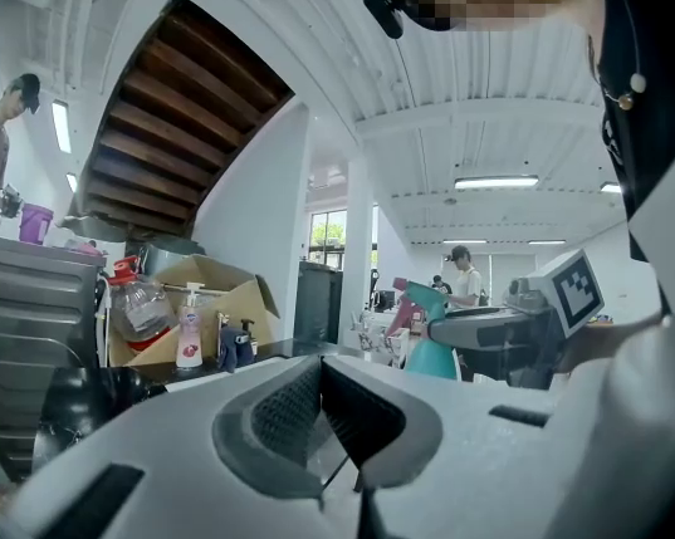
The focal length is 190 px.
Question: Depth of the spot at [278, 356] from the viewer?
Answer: Close to 26.9 inches.

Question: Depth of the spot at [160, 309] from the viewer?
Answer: Close to 21.7 inches.

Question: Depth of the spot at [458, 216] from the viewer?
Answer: Close to 150.9 inches.

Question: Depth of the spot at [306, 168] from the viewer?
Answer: Close to 52.8 inches.

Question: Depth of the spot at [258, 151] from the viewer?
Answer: Close to 62.2 inches.

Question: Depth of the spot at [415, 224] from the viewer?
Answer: Close to 179.0 inches.

